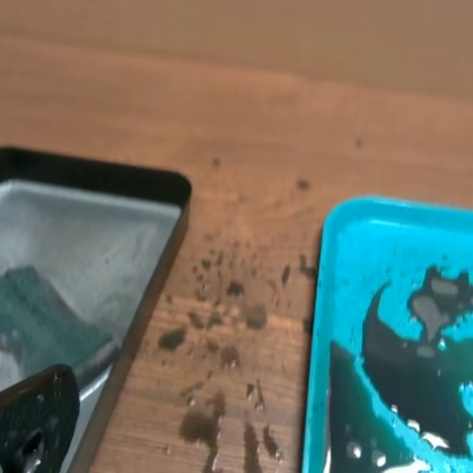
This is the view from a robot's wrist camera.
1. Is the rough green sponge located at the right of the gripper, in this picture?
No.
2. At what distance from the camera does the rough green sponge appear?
258 millimeters.
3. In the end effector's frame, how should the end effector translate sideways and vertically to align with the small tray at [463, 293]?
139 millimeters to the right and 114 millimeters down.
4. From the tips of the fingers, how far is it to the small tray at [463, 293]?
276 millimeters.
